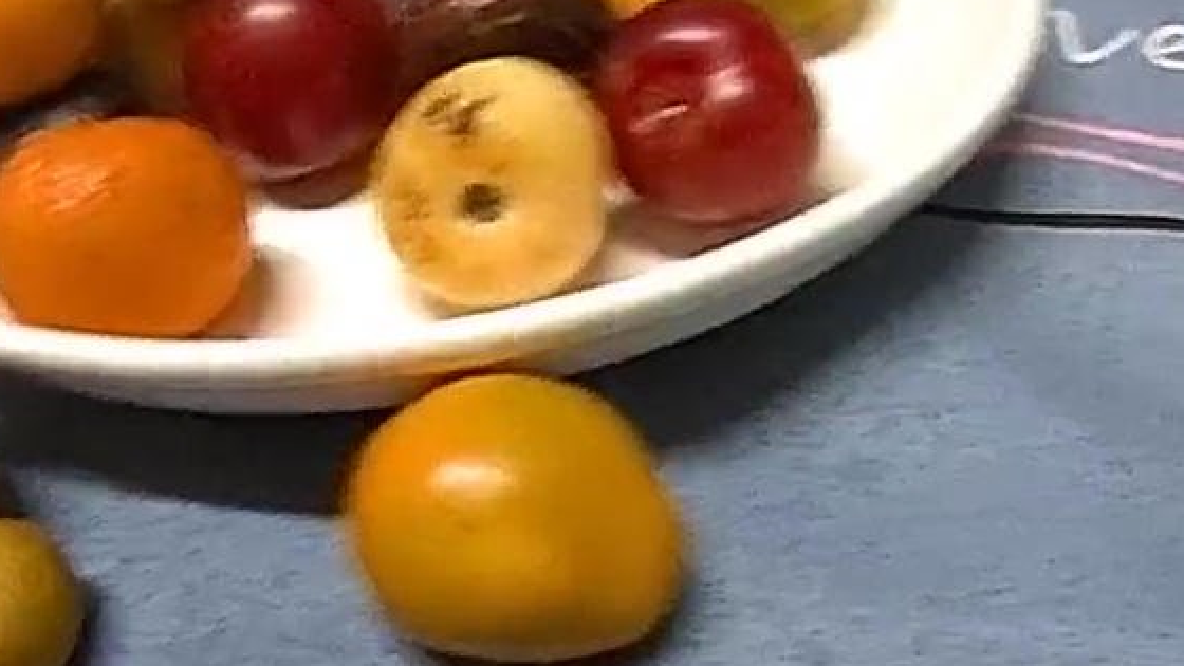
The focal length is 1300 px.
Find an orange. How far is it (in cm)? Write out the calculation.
Position in the image: (512, 519)
Edge pixels: (346, 530), (679, 511)
Size in pixels = √((679 - 346)² + (530 - 511)²) = 334 px
Actual size ≈ 4.1 cm
Depth = focal length × actual size / size in pixels = 1300 × 4.1 / 334 = 16.0 cm
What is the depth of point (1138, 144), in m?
0.220
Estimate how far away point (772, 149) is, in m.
0.191
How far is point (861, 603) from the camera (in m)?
0.167
